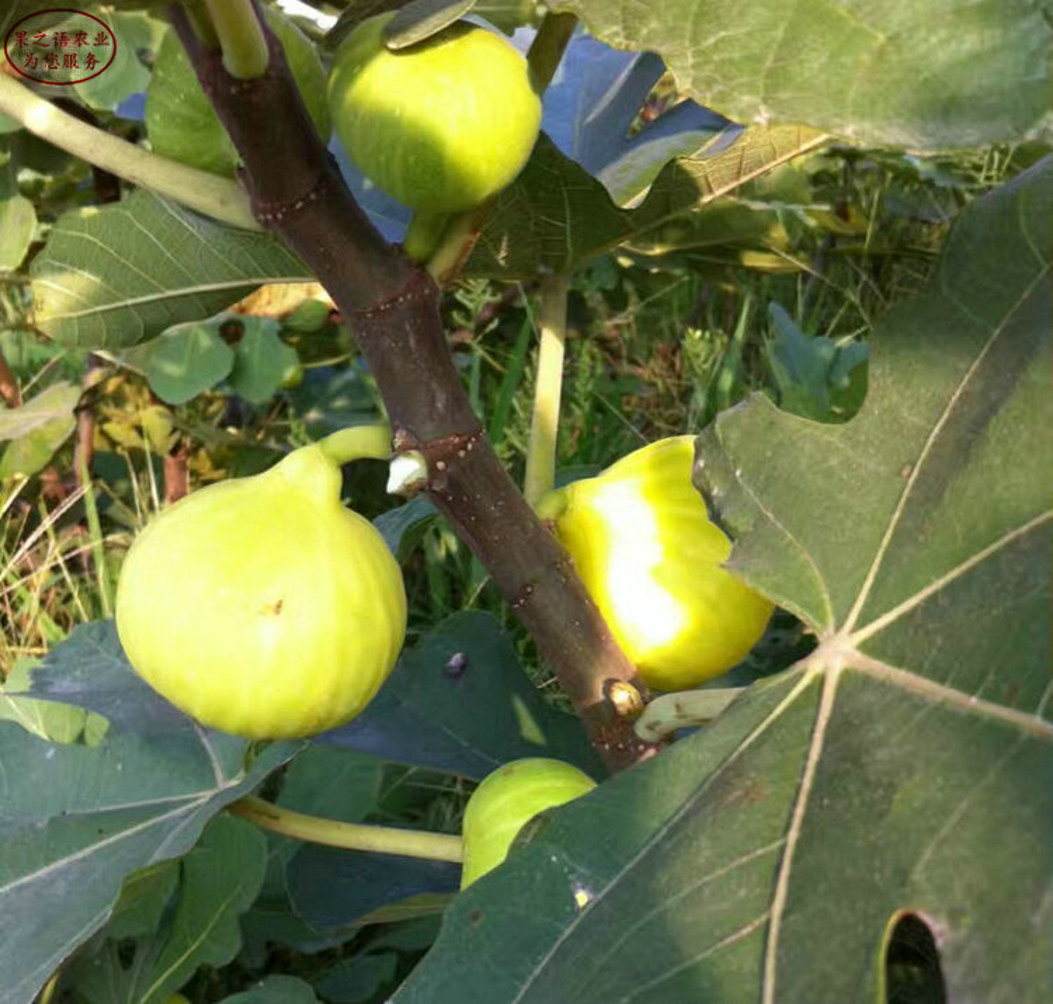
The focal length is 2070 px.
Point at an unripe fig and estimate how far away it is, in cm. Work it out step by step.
Location: (263, 604)
Opposite edges: (117, 618), (403, 590)
Size in pixels = sqrt((403 - 117)**2 + (618 - 590)**2) = 287 px
Real size ~ 5.3 cm
Depth = focal length * real size / size in pixels = 2070 * 5.3 / 287 = 38.2 cm
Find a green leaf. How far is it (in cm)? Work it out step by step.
Location: (588, 214)
Opposite edges: (468, 259), (824, 138)
Size in pixels = sqrt((824 - 468)**2 + (259 - 138)**2) = 376 px
Real size ~ 8.1 cm
Depth = focal length * real size / size in pixels = 2070 * 8.1 / 376 = 44.6 cm
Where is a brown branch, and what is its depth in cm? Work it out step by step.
Location: (417, 384)
Opposite edges: (176, 7), (636, 760)
Size in pixels = sqrt((636 - 176)**2 + (760 - 7)**2) = 882 px
Real size ~ 16.3 cm
Depth = focal length * real size / size in pixels = 2070 * 16.3 / 882 = 38.3 cm
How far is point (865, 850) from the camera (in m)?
0.34
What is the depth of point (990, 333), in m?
0.37
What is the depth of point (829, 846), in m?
0.34
